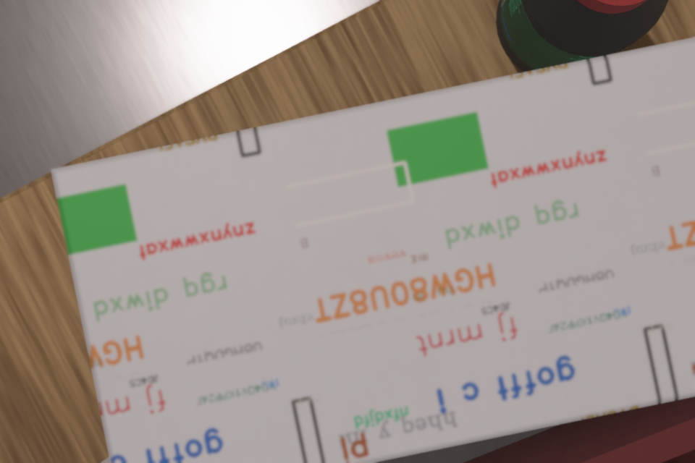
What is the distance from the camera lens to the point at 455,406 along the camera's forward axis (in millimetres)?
218

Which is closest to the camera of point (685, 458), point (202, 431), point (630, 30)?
point (202, 431)

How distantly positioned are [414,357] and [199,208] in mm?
42

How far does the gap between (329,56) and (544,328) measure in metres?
0.291

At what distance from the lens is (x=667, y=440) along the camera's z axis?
1.371ft

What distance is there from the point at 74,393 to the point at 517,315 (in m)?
0.307

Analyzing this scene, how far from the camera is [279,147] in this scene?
0.219 metres

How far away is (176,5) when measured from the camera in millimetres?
1241

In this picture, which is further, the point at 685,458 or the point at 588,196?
the point at 685,458

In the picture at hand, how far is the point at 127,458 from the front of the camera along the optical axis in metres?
0.218

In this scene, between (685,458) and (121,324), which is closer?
(121,324)

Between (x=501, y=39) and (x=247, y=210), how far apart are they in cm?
28.9

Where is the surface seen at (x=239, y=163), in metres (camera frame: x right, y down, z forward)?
(-0.017, -0.011, 0.219)

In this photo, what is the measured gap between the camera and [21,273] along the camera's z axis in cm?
49.4

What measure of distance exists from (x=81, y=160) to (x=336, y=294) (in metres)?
0.295

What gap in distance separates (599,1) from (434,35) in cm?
12.0

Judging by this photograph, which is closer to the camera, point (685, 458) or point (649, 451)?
point (649, 451)

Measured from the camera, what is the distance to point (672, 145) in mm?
219

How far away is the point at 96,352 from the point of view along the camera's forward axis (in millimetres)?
218

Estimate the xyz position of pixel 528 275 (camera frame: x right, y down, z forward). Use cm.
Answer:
(2.9, 0.7, 21.9)

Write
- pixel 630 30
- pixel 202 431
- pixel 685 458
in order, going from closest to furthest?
pixel 202 431
pixel 630 30
pixel 685 458

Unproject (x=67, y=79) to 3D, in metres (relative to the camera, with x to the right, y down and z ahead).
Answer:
(-0.257, -0.140, 1.241)

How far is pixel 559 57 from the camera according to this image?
44.0cm
